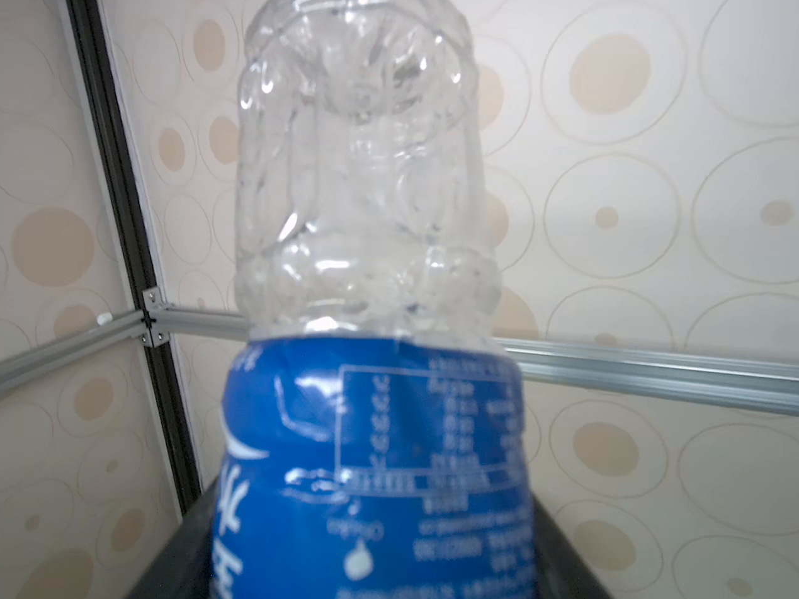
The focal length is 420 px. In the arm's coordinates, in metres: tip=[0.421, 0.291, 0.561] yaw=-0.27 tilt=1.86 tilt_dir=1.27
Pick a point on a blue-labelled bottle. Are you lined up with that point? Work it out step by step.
Blue-labelled bottle: at (376, 527)
Where the gripper would land, going straight down: (361, 488)
Gap right in the image ≈ 0.005 m
Gap up in the image ≈ -0.035 m
Image right, in the arm's axes = (cos(yaw), sin(yaw)) = (cos(-0.27), sin(-0.27)) = (0.964, -0.267)
Image up, in the arm's axes = (-sin(yaw), cos(yaw)) = (0.267, 0.964)
Move = gap right * image right + gap up * image up = 0.005 * (0.964, -0.267) + (-0.035) * (0.267, 0.964) = (-0.005, -0.035) m
New position = tip + move = (0.421, 0.291) + (-0.005, -0.035) = (0.416, 0.256) m
Distance to move = sqrt((-0.005)^2 + (-0.035)^2) = 0.035 m
Lined up (within 0.02 m)? 0.035 >= 0.02, so no
